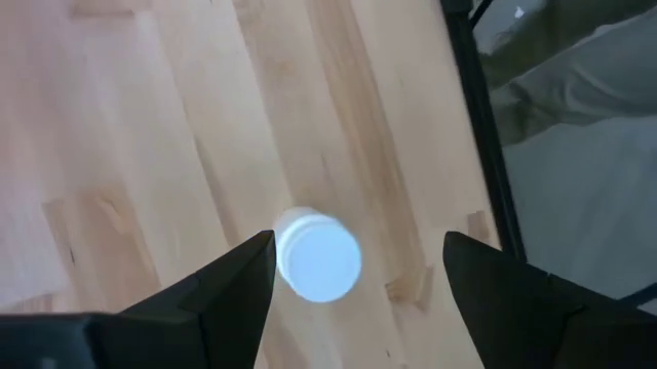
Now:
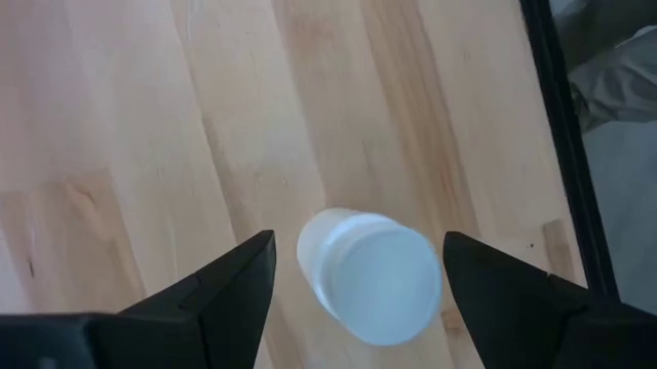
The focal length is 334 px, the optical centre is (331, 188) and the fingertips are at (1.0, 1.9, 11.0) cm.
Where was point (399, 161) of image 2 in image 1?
[350, 167]
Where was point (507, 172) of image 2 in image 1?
[438, 174]
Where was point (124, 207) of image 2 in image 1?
[138, 210]
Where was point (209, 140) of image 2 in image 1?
[200, 156]
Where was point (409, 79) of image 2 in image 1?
[356, 102]
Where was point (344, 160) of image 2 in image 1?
[305, 168]
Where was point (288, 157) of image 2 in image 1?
[262, 167]
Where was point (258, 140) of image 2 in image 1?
[238, 155]
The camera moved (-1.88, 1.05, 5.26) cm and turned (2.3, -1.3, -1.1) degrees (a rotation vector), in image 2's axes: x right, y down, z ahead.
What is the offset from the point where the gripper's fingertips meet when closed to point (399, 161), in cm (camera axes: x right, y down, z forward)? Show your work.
Match in image 1: (350, 167)
Lens distortion: small
With the camera's turn undone = (350, 167) rotated by (-2.3, 1.3, 1.1) degrees = (358, 181)
Disparity in x = 358 - 399 = -41 px
Pixels from centre = 358 - 331 = 27 px
Depth = (focal length * move right - pixels from centre * move ahead) / disparity = (334 * (-1.88) - 27 * 5.26) / (-41) = (-627.92 - 142.02) / (-41) = -769.94 / (-41) = 18.8 cm
Right of the camera = (x - centre x) * depth / focal length = (399 - 331) * 18.8 / 334 = 3.8 cm
Down from the camera = (y - centre y) * depth / focal length = (161 - 188) * 18.8 / 334 = -1.5 cm
Offset = (right, down, depth) - fingertips = (3.8, -1.5, 18.8) - (1.0, 1.9, 11.0) = (2.8, -3.4, 7.8) cm
Is that point where the fingertips would close? no
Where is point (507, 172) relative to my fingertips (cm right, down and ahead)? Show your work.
Match in image 1: (438, 174)
Lens distortion: small
With the camera's turn undone = (438, 174) rotated by (-2.3, 1.3, 1.1) degrees = (446, 190)
Disparity in x = 446 - 507 = -61 px
Pixels from centre = 446 - 331 = 115 px
Depth = (focal length * move right - pixels from centre * move ahead) / disparity = (334 * (-1.88) - 115 * 5.26) / (-61) = (-627.92 - 604.9) / (-61) = -1232.82 / (-61) = 20.2 cm
Right of the camera ~ 10.8 cm
Down from the camera ~ -1.0 cm
Offset = (right, down, depth) - fingertips = (10.8, -1.0, 20.2) - (1.0, 1.9, 11.0) = (9.8, -2.9, 9.2) cm
Is that point where the fingertips would close? no
